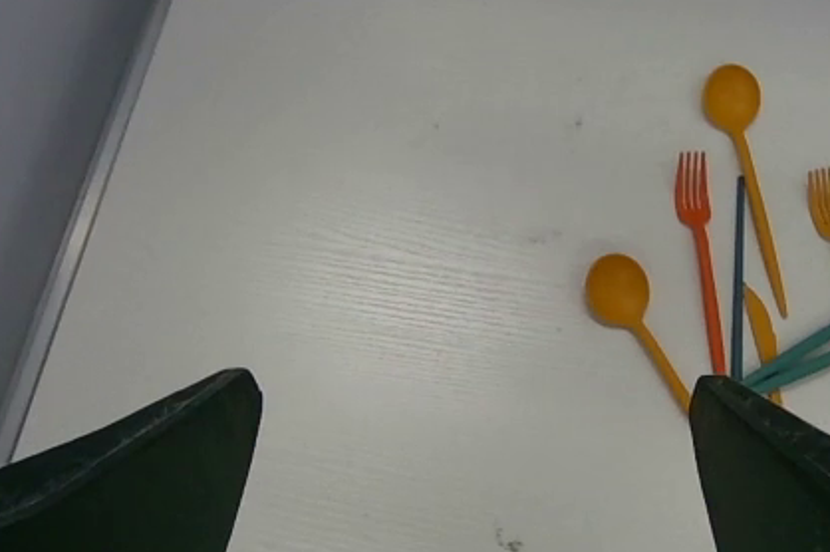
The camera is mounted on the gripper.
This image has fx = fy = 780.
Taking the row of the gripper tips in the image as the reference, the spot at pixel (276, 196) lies above it.
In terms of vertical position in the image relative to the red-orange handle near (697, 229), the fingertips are further down.
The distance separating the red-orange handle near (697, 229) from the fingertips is 0.382 metres.
